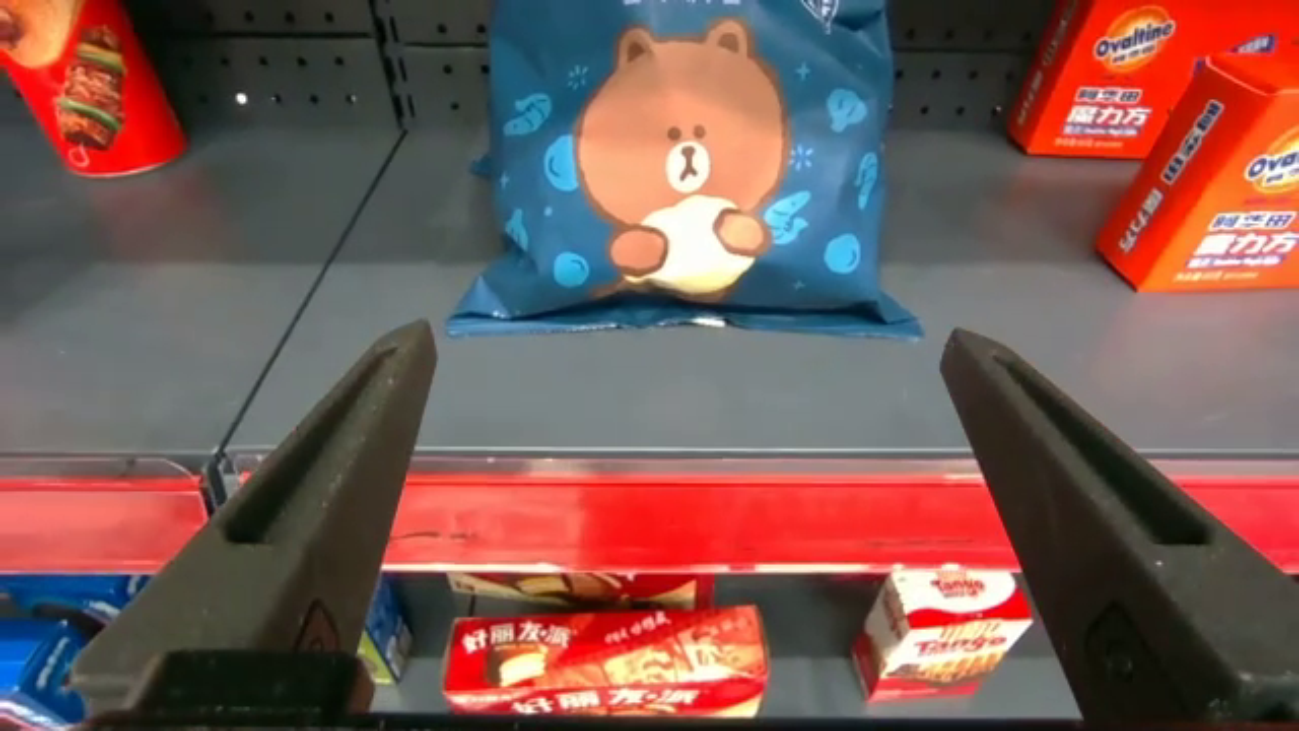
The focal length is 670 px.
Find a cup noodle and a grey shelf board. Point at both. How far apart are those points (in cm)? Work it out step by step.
Cup noodle: pixel (948, 618), depth ≈ 51.5 cm
Grey shelf board: pixel (1180, 364), depth ≈ 30.0 cm
Difference in the image plane ≈ 19.7 cm
Depth difference = 51.5 - 30.0 = 21.5 cm
Total distance = √(difference in the image plane² + depth difference²) = √(19.7² + 21.5²) = 29.2 cm
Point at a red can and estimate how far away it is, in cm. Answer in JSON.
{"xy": [74, 57], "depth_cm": 36.7}
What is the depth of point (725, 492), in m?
0.254
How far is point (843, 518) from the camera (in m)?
0.260
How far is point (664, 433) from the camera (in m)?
0.264
